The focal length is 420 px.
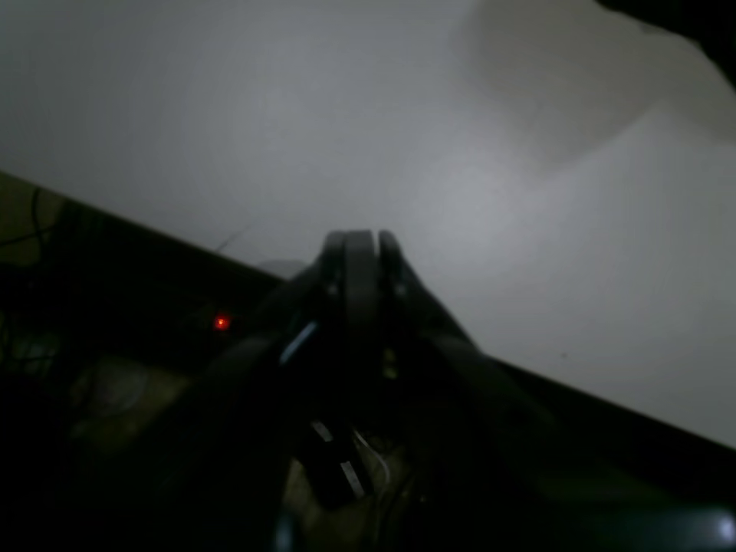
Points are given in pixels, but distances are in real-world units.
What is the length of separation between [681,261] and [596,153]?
0.056 m

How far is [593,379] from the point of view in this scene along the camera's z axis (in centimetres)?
16.4

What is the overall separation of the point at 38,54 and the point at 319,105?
87 millimetres

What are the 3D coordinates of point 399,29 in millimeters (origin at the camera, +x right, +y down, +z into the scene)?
(12, -94, 159)

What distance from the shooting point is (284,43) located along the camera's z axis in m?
0.150

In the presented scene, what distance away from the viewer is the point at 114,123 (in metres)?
0.129

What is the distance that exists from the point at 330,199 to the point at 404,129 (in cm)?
4.0

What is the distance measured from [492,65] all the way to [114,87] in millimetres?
135

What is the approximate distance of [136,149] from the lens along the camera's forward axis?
0.428ft

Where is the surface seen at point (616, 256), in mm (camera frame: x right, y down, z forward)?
(99, -8, 168)

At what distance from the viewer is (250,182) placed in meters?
0.142

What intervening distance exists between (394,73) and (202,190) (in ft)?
0.273

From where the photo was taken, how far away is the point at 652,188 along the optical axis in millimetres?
171

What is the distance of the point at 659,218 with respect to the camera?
0.171 meters

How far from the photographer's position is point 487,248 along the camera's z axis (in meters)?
0.160

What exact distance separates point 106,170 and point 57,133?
0.017 m

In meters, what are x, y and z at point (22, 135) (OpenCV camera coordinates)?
(-0.102, -0.042, 0.120)

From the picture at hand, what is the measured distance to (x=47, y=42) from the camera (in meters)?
0.123
